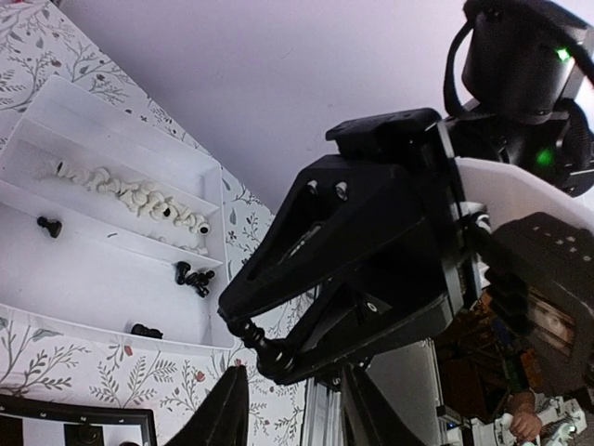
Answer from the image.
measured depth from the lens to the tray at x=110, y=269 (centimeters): 27
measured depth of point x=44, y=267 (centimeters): 21
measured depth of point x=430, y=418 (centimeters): 61
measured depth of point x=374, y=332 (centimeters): 12
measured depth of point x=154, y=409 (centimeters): 23
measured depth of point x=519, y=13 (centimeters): 9
